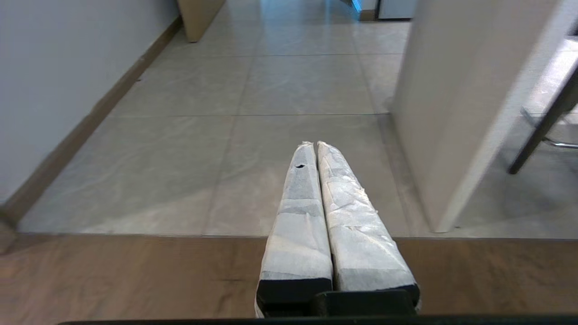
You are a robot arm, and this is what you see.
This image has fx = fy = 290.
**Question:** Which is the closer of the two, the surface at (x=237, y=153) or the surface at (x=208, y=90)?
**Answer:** The surface at (x=237, y=153).

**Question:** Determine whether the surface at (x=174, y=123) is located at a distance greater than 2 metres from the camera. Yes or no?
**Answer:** No.

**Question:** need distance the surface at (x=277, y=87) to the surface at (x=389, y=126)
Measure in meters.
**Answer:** 0.59 metres.

